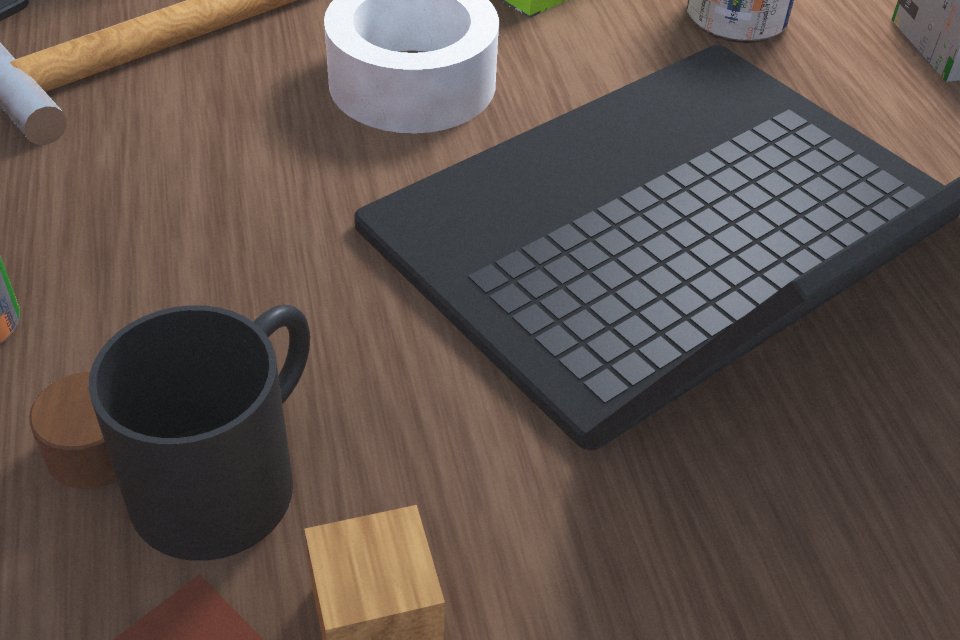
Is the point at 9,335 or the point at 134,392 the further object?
the point at 9,335

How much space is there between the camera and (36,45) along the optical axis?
2.576 feet

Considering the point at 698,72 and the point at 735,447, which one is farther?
the point at 698,72

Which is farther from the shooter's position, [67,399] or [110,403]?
[67,399]

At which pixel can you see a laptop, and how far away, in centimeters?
(653, 236), 65.5 centimeters

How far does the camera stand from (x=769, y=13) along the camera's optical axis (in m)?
0.800

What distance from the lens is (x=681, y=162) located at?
27.66 inches

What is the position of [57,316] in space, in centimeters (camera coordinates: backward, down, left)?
(-61.2, -0.2, 22.5)

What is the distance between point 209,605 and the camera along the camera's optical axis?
494mm

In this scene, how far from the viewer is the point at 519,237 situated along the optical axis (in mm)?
650

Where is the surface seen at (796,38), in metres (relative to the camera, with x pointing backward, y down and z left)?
(-0.825, -0.203, -0.228)

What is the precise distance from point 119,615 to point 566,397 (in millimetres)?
230

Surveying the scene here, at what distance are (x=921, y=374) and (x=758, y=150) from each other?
18.3cm

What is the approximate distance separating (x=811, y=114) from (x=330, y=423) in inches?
15.10

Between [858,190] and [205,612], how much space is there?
0.446 m

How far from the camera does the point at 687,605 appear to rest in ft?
1.660

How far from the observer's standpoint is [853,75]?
0.796m

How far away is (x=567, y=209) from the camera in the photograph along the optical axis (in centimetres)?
66.9
